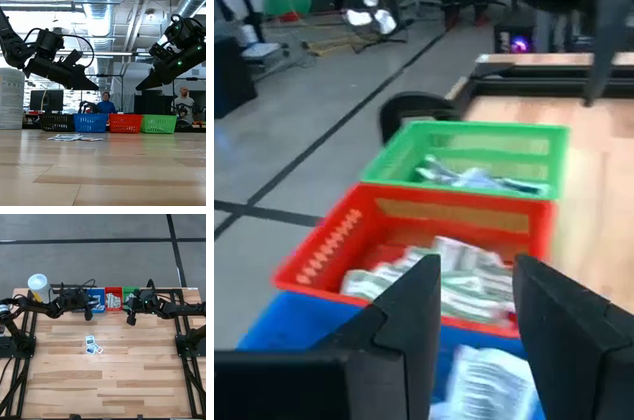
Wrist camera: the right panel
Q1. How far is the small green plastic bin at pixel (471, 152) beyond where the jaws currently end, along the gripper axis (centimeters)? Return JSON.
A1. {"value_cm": 28.0}

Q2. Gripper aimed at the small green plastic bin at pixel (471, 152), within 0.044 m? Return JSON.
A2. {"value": true}

